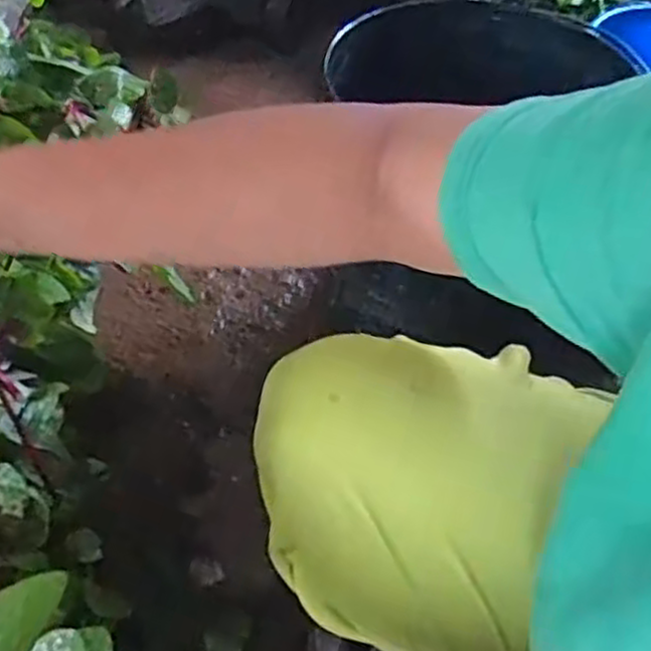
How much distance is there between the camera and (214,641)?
70.9 centimetres

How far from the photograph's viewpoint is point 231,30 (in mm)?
1298

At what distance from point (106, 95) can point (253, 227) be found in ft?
2.032

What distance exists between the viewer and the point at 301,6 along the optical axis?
1.288 metres

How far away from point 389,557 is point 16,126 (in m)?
0.529

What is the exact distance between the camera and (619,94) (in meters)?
0.283

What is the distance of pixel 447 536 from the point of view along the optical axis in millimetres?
390

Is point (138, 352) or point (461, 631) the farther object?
point (138, 352)

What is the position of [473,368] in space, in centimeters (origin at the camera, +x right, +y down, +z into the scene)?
(8.0, 2.2, 43.0)

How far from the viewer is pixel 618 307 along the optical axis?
0.296 m

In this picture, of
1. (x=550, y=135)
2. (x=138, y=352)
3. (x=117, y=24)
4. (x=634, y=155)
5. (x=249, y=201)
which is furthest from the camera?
(x=117, y=24)

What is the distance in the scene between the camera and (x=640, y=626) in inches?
11.75

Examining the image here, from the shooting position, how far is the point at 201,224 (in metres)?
0.382

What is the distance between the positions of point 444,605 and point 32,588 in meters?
0.200

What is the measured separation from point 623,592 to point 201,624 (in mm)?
495

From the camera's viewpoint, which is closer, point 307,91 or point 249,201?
point 249,201

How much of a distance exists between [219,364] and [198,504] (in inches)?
6.70

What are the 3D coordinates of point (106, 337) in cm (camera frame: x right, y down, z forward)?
(-27.0, 1.4, 91.7)

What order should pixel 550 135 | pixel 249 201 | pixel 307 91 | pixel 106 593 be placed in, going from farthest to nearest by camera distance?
pixel 307 91, pixel 106 593, pixel 249 201, pixel 550 135

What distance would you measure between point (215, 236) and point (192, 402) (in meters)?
0.512

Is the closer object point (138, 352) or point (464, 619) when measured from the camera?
point (464, 619)

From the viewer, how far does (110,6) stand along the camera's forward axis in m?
1.203

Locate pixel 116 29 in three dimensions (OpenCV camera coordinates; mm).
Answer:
(-381, -538, 1290)
